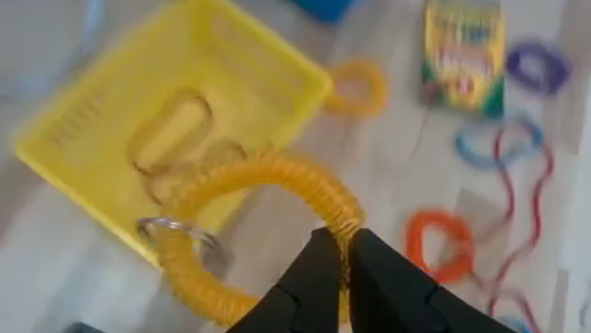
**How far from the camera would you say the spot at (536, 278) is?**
Approx. 32.1 centimeters.

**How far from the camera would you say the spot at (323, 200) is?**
Approx. 10.7 centimeters.

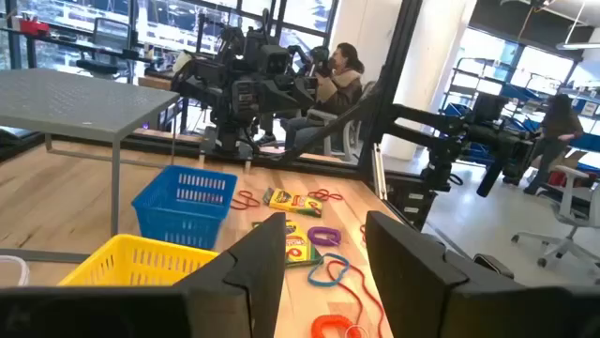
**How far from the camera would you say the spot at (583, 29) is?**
Approx. 410.5 centimeters.

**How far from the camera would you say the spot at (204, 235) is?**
Approx. 38.3 centimeters.

